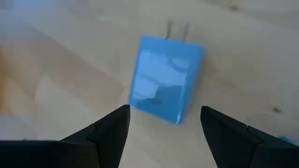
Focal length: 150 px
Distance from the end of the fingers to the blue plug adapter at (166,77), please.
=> approx. 2.5 centimeters
